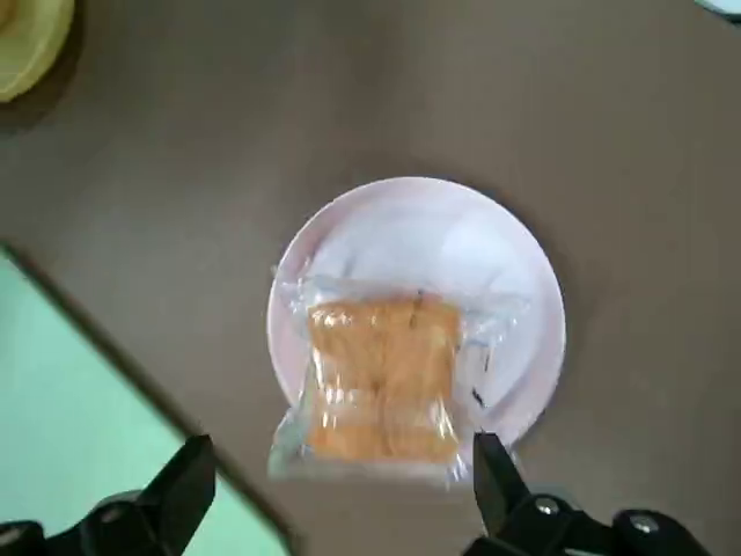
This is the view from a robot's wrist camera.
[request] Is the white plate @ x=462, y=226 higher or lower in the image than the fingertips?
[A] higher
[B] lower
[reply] [A] higher
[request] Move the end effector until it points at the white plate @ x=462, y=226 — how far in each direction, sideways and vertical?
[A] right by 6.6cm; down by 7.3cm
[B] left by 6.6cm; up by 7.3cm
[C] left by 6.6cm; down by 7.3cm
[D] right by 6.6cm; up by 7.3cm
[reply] [D] right by 6.6cm; up by 7.3cm
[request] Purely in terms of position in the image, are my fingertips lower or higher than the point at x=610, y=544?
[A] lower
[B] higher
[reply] [B] higher
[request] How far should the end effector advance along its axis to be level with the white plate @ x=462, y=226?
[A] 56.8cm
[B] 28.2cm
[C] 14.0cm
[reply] [C] 14.0cm
